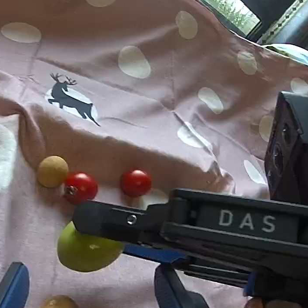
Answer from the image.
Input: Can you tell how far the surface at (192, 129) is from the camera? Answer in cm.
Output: 41.8 centimeters
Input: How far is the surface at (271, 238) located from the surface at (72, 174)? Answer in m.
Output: 0.168 meters
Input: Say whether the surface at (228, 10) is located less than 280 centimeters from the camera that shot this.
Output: yes
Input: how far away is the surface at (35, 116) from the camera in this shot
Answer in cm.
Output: 21.1 centimeters
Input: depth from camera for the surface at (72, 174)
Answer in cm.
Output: 21.1 centimeters
